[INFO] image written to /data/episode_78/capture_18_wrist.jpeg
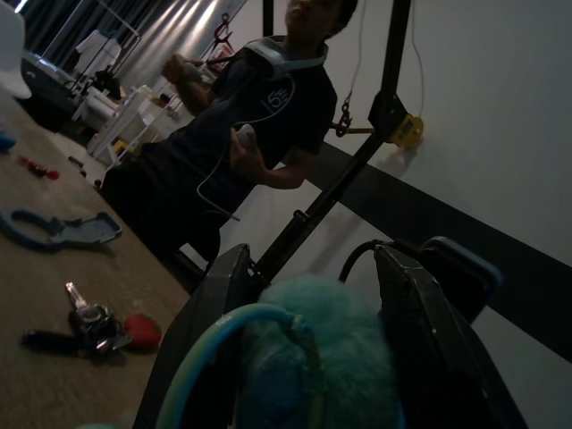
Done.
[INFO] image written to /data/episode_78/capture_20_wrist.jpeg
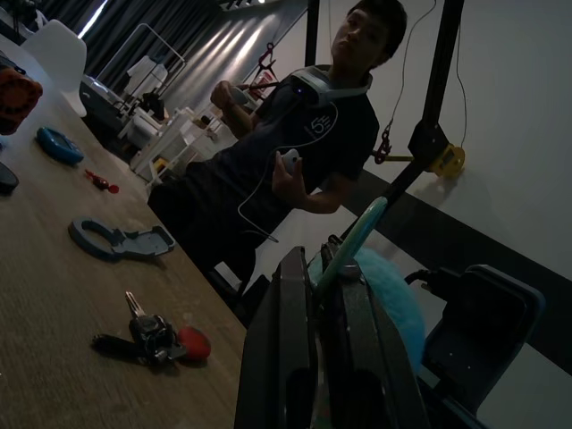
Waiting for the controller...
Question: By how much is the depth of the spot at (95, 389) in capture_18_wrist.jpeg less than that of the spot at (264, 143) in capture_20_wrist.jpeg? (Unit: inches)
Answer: 31.1 in

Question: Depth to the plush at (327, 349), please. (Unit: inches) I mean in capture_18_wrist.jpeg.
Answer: 3.2 in

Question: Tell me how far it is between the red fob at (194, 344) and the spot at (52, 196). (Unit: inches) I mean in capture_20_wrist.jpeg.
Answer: 9.3 in

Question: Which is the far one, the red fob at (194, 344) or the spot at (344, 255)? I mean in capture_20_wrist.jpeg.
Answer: The red fob at (194, 344)

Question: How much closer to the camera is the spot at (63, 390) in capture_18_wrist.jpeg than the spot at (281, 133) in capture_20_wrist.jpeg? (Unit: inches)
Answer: 33.0 in

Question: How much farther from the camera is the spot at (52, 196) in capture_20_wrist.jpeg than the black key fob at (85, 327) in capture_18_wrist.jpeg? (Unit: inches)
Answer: 3.7 in

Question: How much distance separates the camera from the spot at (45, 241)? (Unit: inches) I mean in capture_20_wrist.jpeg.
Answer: 13.0 in

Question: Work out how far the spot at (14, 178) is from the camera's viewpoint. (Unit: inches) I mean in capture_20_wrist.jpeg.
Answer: 13.8 in

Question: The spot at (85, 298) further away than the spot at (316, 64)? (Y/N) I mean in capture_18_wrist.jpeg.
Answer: N

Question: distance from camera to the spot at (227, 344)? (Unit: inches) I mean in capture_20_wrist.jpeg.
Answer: 17.6 in

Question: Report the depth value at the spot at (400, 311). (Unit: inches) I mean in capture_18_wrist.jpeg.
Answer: 3.3 in

